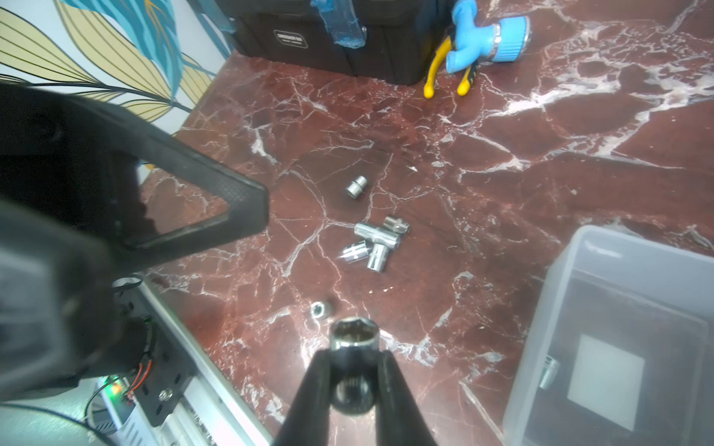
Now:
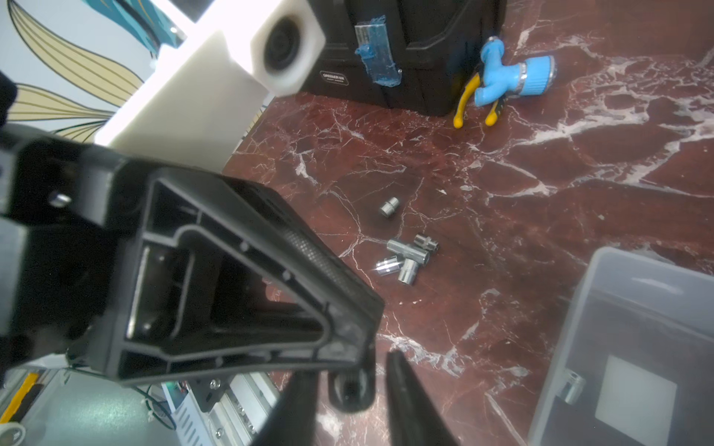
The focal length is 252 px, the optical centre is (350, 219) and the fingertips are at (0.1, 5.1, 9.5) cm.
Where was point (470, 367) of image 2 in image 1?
[444, 355]
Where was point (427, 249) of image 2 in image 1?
[397, 232]
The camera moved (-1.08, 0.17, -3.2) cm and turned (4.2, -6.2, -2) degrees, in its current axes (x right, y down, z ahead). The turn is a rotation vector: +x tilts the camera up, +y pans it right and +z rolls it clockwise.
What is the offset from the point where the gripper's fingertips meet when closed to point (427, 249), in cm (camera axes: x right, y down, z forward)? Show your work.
Match in image 1: (397, 232)
Lens distortion: small
With the camera's turn undone = (397, 232) rotated by (-4.2, 6.2, 2) degrees = (426, 253)
Parallax in y = 253 - 249 = 4 px, too small to triangulate
Estimated depth ~ 28.2 cm
Right of the camera ~ 8.7 cm
Down from the camera ~ 3.1 cm
Offset = (right, down, depth) - fingertips = (8.7, 3.1, 28.2) - (0.1, 5.1, 9.5) = (8.6, -2.0, 18.7) cm
Between the fingers? no
